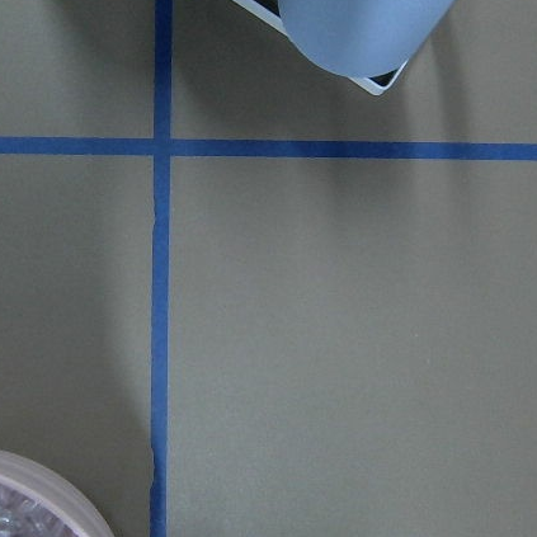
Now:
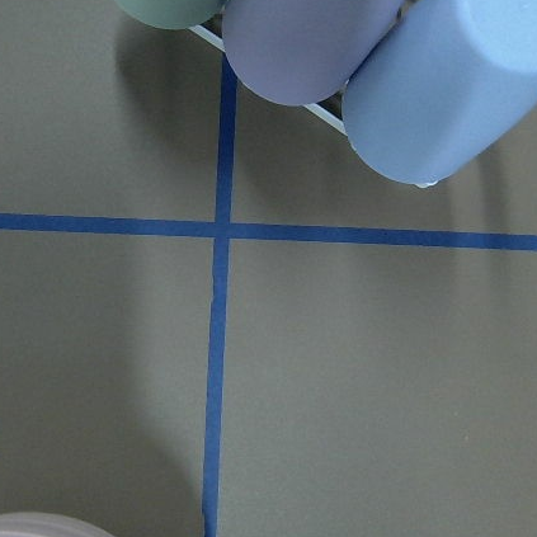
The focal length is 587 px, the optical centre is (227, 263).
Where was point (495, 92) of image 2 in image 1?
out of view
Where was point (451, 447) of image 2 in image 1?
[412, 372]
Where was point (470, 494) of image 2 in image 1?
[434, 421]
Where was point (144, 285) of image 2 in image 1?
[81, 208]
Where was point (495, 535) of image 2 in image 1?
[462, 463]
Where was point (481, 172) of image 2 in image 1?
[438, 77]
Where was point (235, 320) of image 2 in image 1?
[179, 243]
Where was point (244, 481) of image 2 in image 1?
[194, 413]
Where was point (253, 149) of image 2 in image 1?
[193, 59]
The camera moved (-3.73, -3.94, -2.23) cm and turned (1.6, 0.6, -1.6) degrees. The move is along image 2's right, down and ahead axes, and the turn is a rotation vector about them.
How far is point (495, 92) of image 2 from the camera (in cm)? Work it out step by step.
In image 1: out of view, so can't triangulate
Estimated depth ≈ 22.7 cm
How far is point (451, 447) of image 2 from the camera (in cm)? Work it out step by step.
In image 1: (412, 372)
Lens distortion: small
Corrected for the turn = (412, 372) rotated by (-1.6, -0.6, 1.6) degrees = (403, 394)
Disparity in y = 394 − 447 = -53 px
Pixels from centre = 394 − 263 = 131 px
Depth = (focal length × move down − pixels from centre × move ahead) / disparity = (587 × (-3.94) − 131 × (-2.23)) / (-53) = (-2312.78 − (-292.13)) / (-53) = -2020.65 / (-53) = 38.1 cm
